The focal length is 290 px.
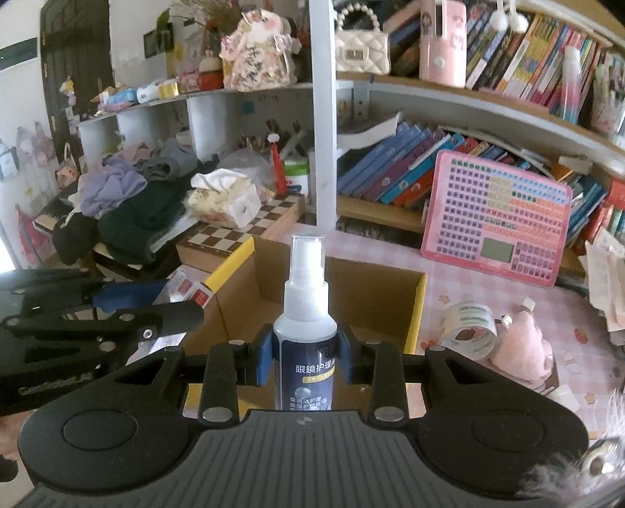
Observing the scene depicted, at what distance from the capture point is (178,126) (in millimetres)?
1020

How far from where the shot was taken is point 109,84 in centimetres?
103.6

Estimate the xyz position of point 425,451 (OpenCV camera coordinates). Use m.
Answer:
(0.023, 0.035, 0.042)

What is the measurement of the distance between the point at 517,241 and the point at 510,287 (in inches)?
3.61

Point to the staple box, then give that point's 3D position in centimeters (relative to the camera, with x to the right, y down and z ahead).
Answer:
[191,291], at (-6.9, 2.0, 17.1)

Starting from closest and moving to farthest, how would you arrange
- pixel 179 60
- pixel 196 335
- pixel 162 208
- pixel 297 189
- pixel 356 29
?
1. pixel 196 335
2. pixel 356 29
3. pixel 162 208
4. pixel 297 189
5. pixel 179 60

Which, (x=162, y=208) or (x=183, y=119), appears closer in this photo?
(x=162, y=208)

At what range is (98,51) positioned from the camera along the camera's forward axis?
3.102 feet

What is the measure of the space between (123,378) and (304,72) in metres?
0.637

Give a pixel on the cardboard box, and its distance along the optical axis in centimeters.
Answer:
(375, 297), 36.7 centimeters

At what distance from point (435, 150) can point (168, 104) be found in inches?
40.19

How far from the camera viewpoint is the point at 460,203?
495 millimetres

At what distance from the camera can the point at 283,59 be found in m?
0.478

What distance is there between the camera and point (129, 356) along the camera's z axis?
106 millimetres

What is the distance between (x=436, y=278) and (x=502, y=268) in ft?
0.498

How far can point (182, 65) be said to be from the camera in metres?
0.642

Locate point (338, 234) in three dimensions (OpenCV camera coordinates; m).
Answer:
(0.076, -0.052, 0.620)

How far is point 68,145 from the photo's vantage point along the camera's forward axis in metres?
1.477

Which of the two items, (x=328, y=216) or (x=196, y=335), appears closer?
(x=196, y=335)

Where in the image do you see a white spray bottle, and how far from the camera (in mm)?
(306, 332), 122 mm
